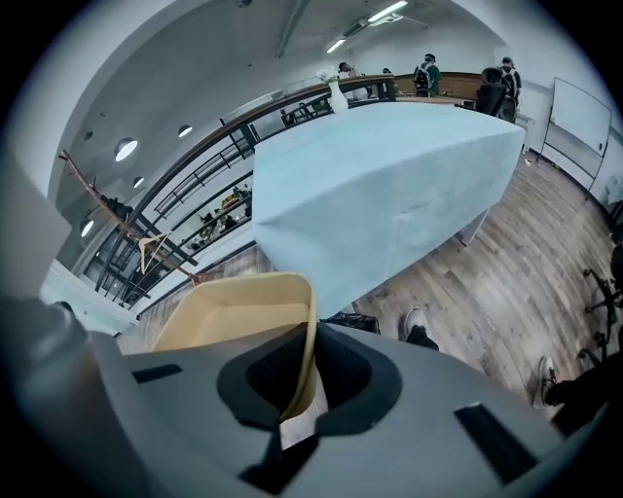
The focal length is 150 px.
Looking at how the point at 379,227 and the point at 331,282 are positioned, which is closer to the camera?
the point at 379,227

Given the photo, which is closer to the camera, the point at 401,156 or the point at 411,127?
the point at 401,156

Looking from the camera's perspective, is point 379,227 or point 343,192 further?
point 379,227

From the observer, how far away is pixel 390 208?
20.2 centimetres

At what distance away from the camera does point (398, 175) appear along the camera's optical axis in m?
0.167

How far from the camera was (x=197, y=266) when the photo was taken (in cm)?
147.3

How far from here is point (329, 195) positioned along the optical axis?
160 millimetres

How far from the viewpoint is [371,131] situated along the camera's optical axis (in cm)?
26.8

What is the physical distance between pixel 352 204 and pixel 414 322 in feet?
2.254

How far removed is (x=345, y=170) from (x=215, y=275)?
162.5 cm

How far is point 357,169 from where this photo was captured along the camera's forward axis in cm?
16.4

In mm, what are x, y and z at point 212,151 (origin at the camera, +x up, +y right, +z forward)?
(4150, -4130, 4692)

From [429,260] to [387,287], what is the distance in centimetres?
32.5

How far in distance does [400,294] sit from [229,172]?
7.268m

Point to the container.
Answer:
[235, 312]

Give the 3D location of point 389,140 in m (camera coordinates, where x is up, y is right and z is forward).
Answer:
(0.196, 0.135, 0.206)

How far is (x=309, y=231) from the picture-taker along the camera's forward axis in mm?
183

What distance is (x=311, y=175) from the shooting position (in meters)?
0.192
